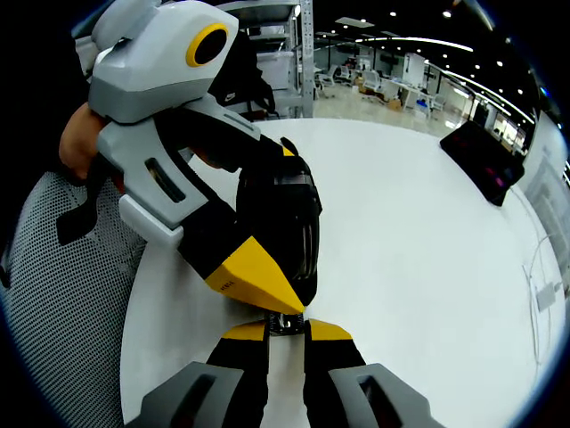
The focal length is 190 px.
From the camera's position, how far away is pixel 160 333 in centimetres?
11.8

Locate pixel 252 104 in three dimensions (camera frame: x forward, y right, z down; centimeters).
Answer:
(80.6, -17.6, -61.6)

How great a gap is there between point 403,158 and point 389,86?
150.30 inches

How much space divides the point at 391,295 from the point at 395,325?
0.027 m

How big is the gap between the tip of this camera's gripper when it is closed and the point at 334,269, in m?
0.055

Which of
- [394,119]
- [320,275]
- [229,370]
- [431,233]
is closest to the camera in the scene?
[229,370]

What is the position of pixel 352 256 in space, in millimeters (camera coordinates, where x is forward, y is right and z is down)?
(165, 60, 28)

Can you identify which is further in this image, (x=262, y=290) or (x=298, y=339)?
(x=298, y=339)

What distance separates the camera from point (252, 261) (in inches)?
3.16

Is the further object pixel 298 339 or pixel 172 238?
pixel 298 339

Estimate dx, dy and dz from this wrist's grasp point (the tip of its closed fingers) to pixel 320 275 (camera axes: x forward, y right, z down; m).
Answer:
(0.029, 0.024, -0.019)

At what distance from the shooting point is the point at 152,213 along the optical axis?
6.2 cm

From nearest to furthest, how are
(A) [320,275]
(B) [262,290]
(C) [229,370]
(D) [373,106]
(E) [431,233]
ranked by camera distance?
(C) [229,370] → (B) [262,290] → (A) [320,275] → (E) [431,233] → (D) [373,106]

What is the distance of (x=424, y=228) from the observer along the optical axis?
18.1 centimetres

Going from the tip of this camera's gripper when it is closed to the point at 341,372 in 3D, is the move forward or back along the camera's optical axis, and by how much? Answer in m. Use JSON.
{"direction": "back", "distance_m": 0.074}

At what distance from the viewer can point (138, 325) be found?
0.391 ft

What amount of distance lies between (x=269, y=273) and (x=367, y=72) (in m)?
4.324

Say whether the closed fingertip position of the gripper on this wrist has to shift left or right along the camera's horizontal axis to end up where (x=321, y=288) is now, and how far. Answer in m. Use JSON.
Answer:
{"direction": "right", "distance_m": 0.024}

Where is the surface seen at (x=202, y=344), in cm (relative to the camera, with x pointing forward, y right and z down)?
(11.7, -6.7, 9.4)

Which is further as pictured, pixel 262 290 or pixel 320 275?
pixel 320 275

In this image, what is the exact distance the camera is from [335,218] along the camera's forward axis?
0.194 m

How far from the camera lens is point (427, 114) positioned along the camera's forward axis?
2544mm

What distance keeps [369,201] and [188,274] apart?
0.211 meters

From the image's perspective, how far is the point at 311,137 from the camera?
0.316 metres

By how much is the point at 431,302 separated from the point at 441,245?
0.248ft

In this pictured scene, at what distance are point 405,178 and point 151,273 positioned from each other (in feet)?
1.156

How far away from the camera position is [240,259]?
7.7 cm
